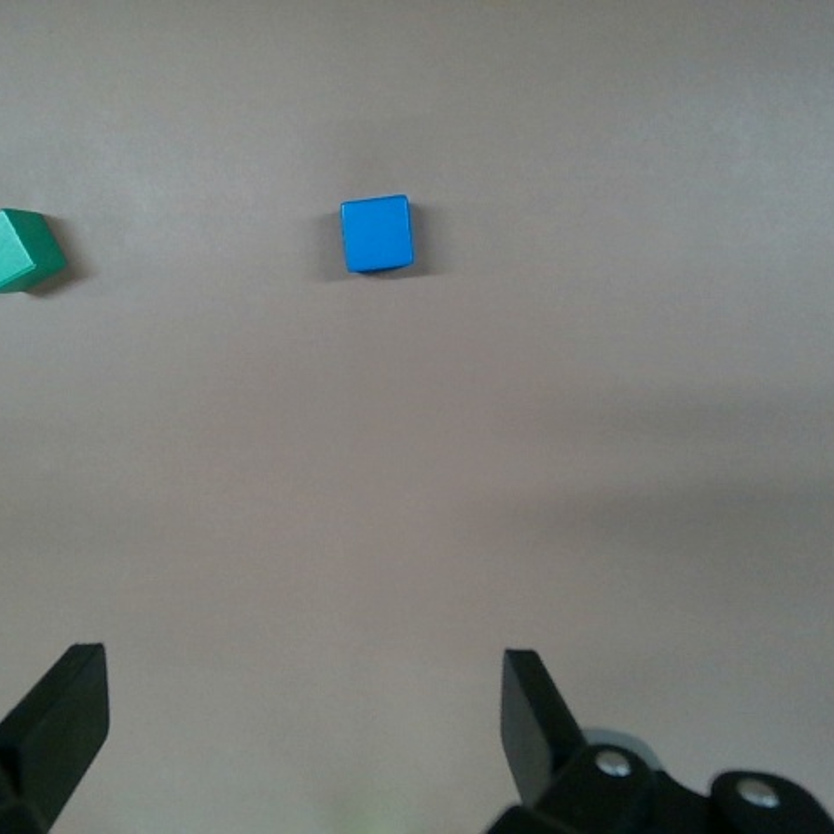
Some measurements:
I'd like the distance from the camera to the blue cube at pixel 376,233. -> around 48.6 centimeters
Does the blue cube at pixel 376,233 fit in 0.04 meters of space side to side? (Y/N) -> N
